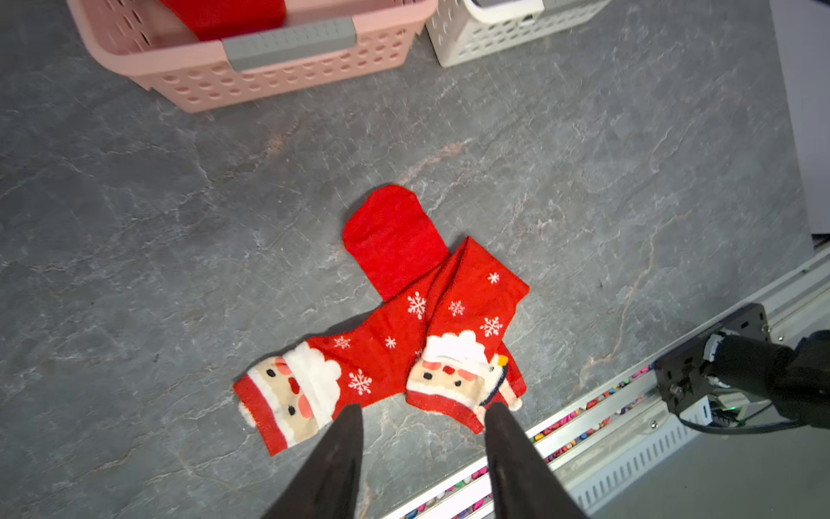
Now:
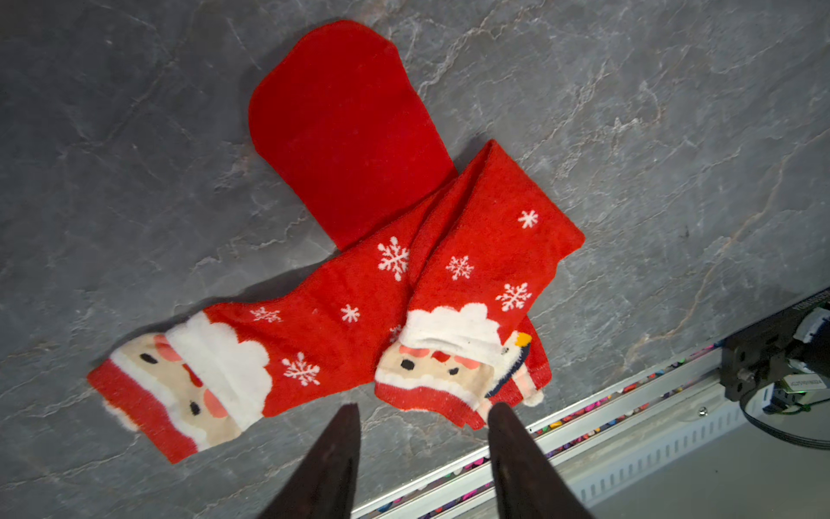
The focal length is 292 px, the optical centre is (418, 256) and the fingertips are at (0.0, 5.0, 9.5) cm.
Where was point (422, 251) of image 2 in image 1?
[433, 299]
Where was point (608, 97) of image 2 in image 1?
[532, 209]
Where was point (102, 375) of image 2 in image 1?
[242, 385]
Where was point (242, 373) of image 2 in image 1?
[323, 385]
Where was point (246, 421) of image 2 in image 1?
[322, 421]
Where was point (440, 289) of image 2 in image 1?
[446, 321]
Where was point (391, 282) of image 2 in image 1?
[415, 320]
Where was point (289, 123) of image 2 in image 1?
[362, 233]
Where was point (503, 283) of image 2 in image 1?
[483, 317]
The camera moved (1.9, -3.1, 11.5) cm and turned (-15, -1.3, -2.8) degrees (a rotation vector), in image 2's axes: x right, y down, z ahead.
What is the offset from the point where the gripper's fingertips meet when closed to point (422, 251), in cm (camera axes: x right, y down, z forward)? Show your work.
In image 1: (433, 299)
Lens distortion: small, but non-square pixels can throw off triangulation
Depth by eye ≈ 16.3 cm
Right of the camera = (x - centre x) · depth / focal length = (422 - 418) · 16.3 / 292 = 0.2 cm
Down from the camera = (y - centre y) · depth / focal length = (251 - 256) · 16.3 / 292 = -0.3 cm
From the fingertips = (right, down, depth) - fingertips = (0.2, -0.3, 16.3) - (0.0, 5.0, 9.5) = (0.2, -5.3, 6.8) cm
Between the fingers? no
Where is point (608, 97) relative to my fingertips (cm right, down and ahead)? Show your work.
In image 1: (532, 209)
Lens distortion: small
Without the rotation = (532, 209) rotated by (15, 1.3, 2.8) degrees = (554, 131)
Shift in x = 554 - 608 = -54 px
Pixels from centre = 554 - 418 = 136 px
Depth = (focal length · move right - pixels from centre · move ahead) / shift = (292 · 1.9 - 136 · 11.5) / (-54) = (554.8 - 1564) / (-54) = -1009.2 / (-54) = 18.7 cm
Right of the camera ≈ 12.2 cm
Down from the camera ≈ -9.5 cm
From the fingertips = (right, down, depth) - fingertips = (12.2, -9.5, 18.7) - (0.0, 5.0, 9.5) = (12.2, -14.5, 9.2) cm
Between the fingers? no
